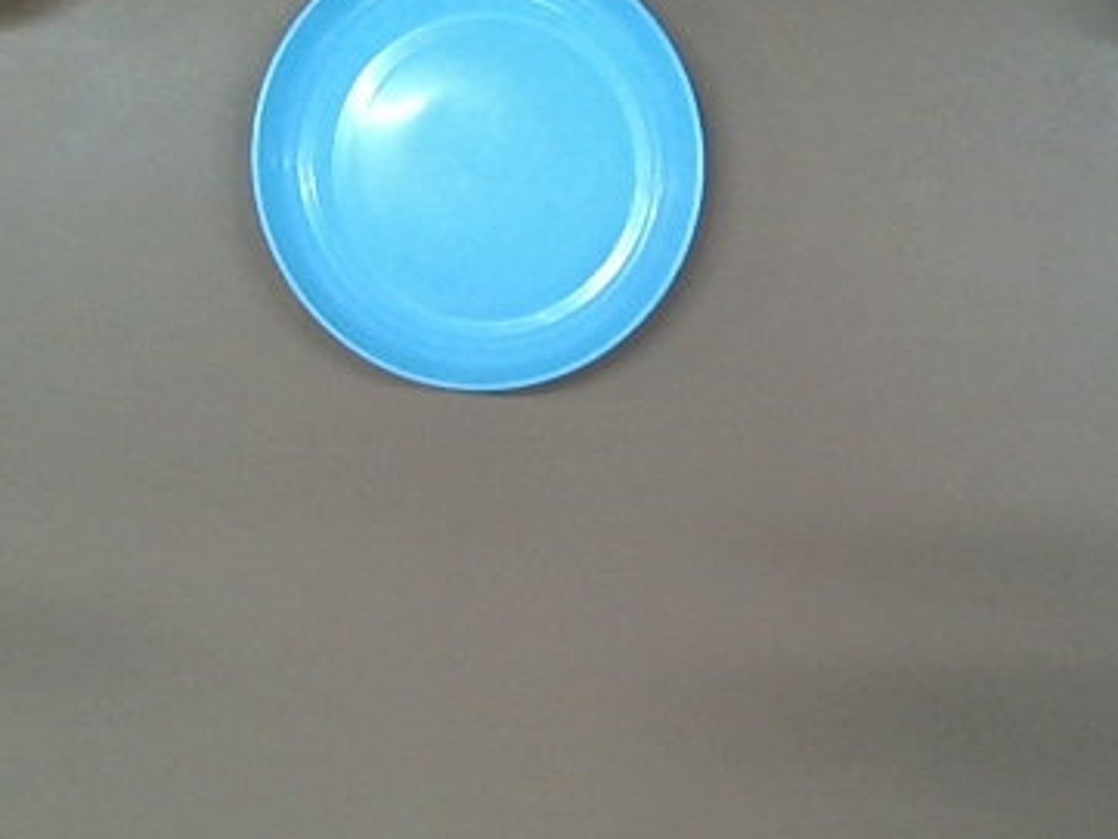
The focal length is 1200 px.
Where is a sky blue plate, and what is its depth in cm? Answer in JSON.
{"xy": [478, 156], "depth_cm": 54.3}
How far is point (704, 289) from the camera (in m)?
0.560
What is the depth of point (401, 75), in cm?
53.6
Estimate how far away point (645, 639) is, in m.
0.588
